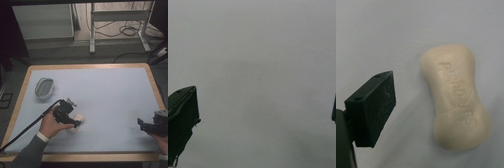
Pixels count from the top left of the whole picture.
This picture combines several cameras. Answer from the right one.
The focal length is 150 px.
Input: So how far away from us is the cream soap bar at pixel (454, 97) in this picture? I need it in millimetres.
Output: I'd say 120 millimetres.
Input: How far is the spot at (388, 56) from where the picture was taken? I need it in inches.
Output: Roughly 6.3 inches.
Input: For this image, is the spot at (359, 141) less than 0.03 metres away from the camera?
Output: no
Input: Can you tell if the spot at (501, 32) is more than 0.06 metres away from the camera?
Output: yes
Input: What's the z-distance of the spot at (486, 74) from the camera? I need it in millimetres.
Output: Roughly 152 millimetres from the viewpoint.
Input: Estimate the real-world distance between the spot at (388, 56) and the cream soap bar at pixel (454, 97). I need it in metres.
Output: That's roughly 0.082 metres.
